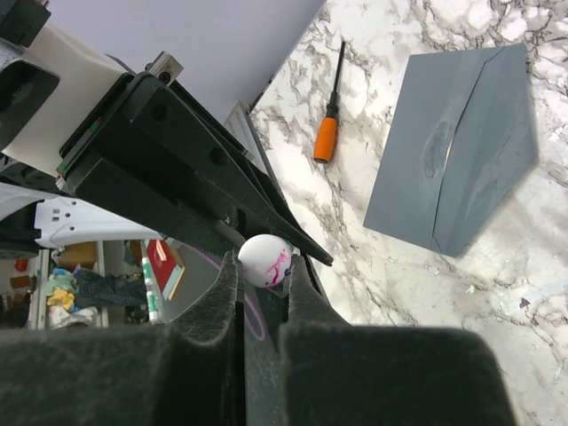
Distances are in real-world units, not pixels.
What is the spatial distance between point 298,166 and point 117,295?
1.875 m

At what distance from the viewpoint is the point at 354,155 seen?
1.575ft

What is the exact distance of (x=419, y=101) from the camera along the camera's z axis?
41.4 cm

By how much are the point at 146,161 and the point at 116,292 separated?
7.100 ft

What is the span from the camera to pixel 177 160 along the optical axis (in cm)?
16.4

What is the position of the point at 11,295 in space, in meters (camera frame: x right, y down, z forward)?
(-1.555, 0.449, 1.939)

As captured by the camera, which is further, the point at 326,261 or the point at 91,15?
the point at 91,15

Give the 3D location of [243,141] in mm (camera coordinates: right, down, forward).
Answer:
(-86, -148, 697)

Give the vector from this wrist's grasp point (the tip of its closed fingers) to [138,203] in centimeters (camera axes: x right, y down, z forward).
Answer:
(-6.2, -2.5, 1.0)

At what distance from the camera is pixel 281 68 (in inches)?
24.88

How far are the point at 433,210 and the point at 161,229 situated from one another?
0.310m

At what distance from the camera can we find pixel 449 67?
390mm

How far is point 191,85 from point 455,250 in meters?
0.551

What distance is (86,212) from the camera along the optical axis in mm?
447

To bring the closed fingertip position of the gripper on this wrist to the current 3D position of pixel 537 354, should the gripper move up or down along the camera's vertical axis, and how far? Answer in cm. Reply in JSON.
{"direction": "down", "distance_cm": 10.2}

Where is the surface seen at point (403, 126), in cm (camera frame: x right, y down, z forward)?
(14.3, -11.0, 42.7)

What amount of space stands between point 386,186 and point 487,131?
12.6 cm

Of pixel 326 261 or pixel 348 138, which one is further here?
pixel 348 138

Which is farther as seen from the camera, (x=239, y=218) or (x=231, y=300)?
(x=239, y=218)

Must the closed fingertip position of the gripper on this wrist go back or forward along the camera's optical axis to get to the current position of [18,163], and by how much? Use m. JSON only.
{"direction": "forward", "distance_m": 0.098}

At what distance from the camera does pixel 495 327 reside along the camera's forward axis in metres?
0.326

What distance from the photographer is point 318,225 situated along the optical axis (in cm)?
51.7

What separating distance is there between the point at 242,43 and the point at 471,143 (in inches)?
17.60

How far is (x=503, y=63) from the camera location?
347 millimetres

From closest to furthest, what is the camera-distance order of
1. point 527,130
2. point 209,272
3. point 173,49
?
point 527,130 < point 173,49 < point 209,272

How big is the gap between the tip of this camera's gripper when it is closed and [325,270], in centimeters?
35.8

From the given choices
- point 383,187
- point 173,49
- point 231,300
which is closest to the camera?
point 231,300
